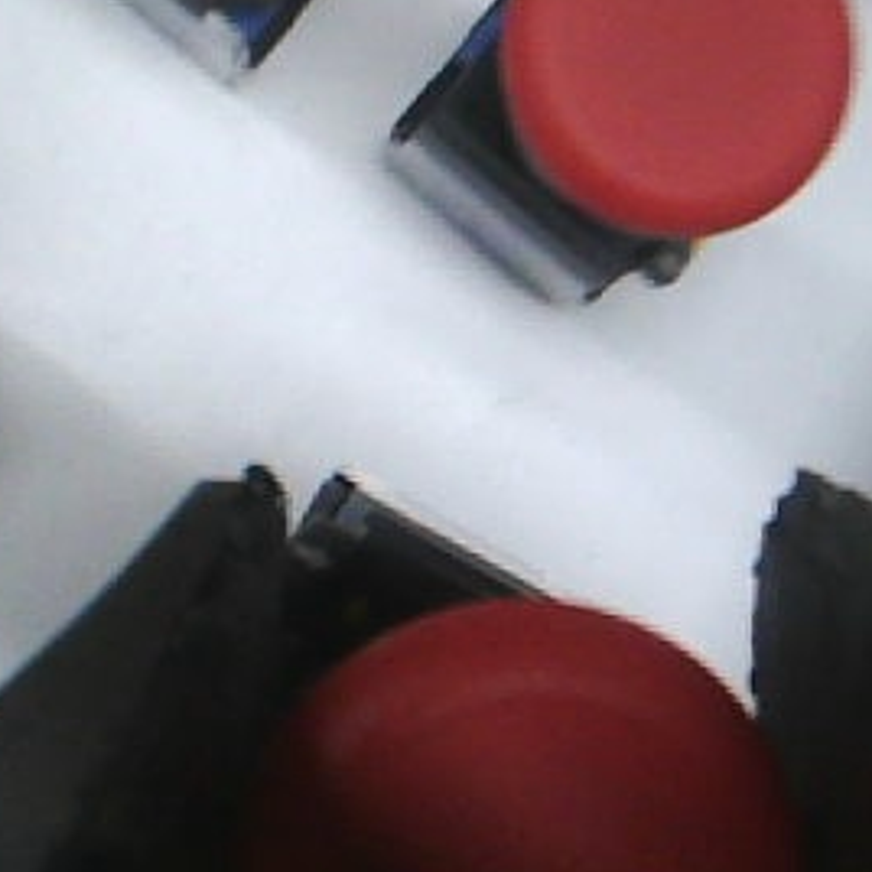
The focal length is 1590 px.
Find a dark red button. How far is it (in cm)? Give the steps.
Location: (518, 837)
Edges: (245, 842), (795, 842)
Apparent span = 795 − 245 = 550 px
True span ≈ 3.7 cm
Depth = focal length × true span / apparent span = 1590 × 3.7 / 550 = 10.7 cm
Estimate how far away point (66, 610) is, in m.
0.216
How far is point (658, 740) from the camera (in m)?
0.106
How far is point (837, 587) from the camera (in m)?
0.109
